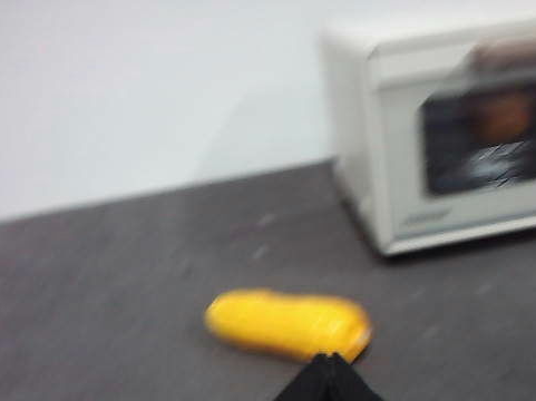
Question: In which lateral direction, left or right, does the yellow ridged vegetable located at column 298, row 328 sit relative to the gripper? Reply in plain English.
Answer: Left, I think.

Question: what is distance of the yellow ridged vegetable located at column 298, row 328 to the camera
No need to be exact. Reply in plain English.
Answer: 360 millimeters from the camera.

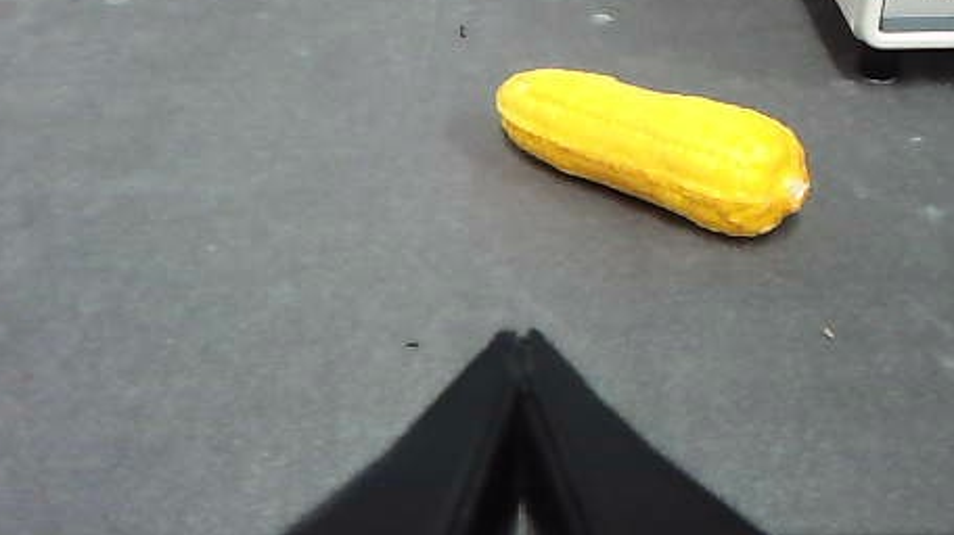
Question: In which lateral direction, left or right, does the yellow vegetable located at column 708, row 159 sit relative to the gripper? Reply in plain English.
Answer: Right, I think.

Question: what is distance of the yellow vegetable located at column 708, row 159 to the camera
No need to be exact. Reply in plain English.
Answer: 332 millimeters from the camera.

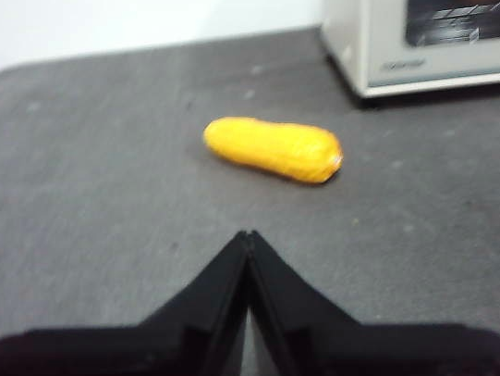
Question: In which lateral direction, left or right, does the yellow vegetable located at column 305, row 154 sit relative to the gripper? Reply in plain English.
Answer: Right, I think.

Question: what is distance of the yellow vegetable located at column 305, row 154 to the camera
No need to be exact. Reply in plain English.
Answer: 332 millimeters from the camera.

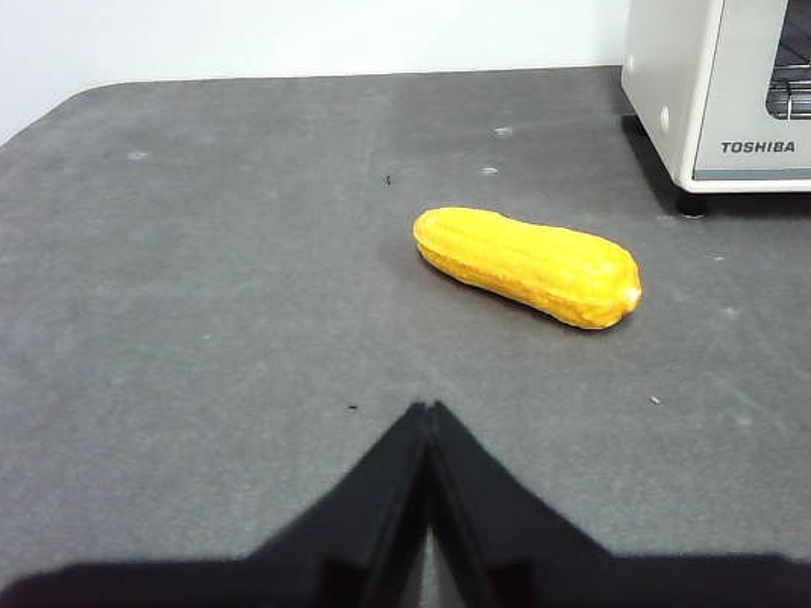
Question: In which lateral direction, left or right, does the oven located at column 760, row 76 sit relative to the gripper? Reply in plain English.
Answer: Right, I think.

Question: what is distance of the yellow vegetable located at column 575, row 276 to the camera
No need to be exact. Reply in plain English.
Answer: 329 millimeters from the camera.

